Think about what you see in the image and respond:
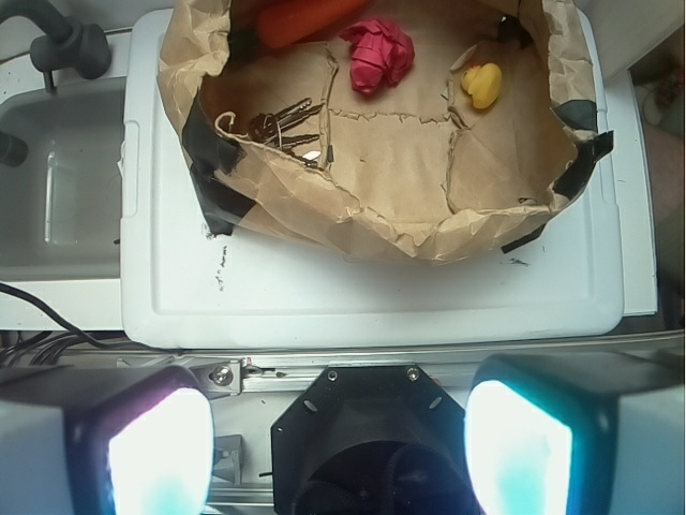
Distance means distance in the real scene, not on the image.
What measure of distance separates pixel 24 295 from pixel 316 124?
307 mm

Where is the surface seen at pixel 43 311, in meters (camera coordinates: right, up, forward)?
(-0.255, -0.044, 0.301)

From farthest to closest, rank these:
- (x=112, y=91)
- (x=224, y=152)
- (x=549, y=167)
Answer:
1. (x=112, y=91)
2. (x=549, y=167)
3. (x=224, y=152)

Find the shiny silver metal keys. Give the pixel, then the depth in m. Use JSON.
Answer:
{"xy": [280, 123], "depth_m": 0.288}

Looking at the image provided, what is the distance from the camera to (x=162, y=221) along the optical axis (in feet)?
0.955

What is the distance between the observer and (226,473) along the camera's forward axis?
0.270 metres

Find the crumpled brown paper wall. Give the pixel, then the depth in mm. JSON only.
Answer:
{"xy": [280, 182], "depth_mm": 176}

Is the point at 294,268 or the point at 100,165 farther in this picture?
the point at 100,165

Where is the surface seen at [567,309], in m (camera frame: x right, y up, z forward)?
(0.193, -0.038, 0.274)

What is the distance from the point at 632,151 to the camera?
0.283 metres

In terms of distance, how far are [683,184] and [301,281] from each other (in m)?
0.347

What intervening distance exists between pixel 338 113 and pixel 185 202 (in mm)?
146

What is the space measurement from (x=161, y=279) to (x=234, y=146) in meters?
0.161

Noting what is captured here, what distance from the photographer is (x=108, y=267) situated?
31.4cm

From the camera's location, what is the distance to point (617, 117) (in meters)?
0.285

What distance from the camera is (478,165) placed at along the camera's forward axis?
11.19 inches

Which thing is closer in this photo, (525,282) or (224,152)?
(224,152)

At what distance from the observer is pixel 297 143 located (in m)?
0.285

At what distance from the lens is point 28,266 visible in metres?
0.323
